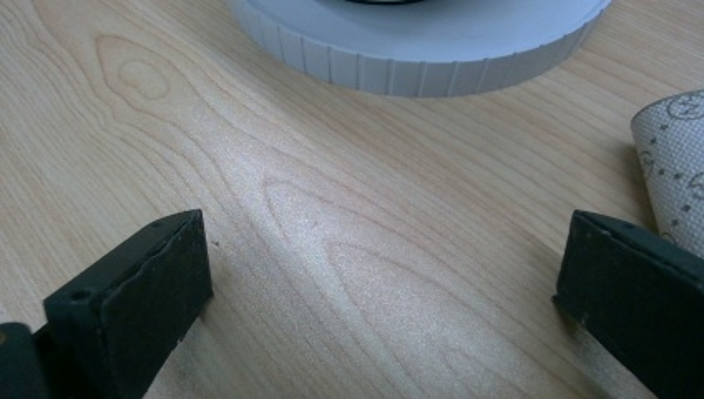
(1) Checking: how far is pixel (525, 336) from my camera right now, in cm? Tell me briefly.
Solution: I'd say 9 cm.
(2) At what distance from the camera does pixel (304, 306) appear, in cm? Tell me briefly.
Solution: I'd estimate 9 cm.
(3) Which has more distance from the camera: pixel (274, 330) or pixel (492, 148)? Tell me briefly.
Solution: pixel (492, 148)
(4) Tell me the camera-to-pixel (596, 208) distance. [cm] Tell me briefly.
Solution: About 11 cm.
